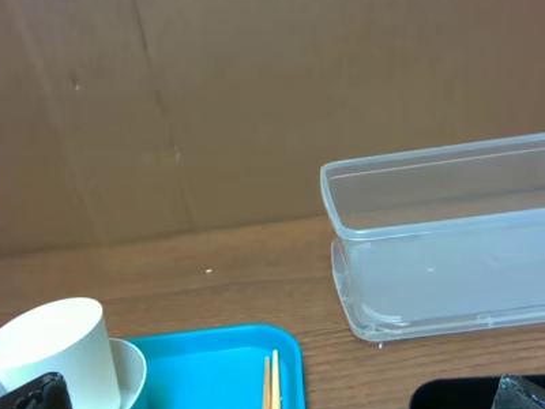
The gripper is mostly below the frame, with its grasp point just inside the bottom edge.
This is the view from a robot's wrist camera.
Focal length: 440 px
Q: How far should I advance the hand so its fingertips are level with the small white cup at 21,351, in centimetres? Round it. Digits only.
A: 17
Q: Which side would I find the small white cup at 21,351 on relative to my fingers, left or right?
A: left
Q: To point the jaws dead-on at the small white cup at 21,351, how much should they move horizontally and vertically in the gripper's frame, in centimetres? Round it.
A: left: 18; down: 13
